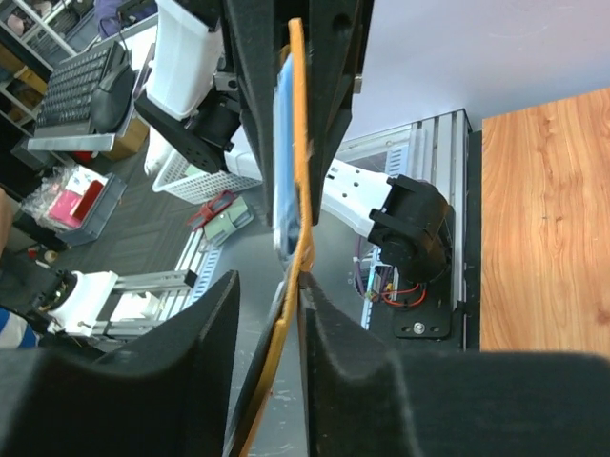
Report the depth value at pixel (x=487, y=329). In m, please. Answer: It's roughly 0.470 m from the lens.
Report the depth value at pixel (x=50, y=235). In m, please. Answer: It's roughly 3.527 m from the lens.
Report the depth value at pixel (x=494, y=81). In m, please. Answer: It's roughly 0.648 m from the lens.
Report the depth value at pixel (x=107, y=237). In m, please. Answer: It's roughly 3.215 m from the lens.
Report the depth value at pixel (x=75, y=113). In m, please. Answer: It's roughly 0.604 m from the lens.
Report the depth value at pixel (x=320, y=263). In m, please. Answer: It's roughly 0.664 m from the lens.
How far does pixel (x=128, y=36) lie from the point of view of this shot? In m, please. Answer: Roughly 0.584 m from the viewpoint.
Determine the distance from pixel (x=487, y=329) to pixel (x=494, y=81). In m, please. Answer: My estimate is 0.397 m.
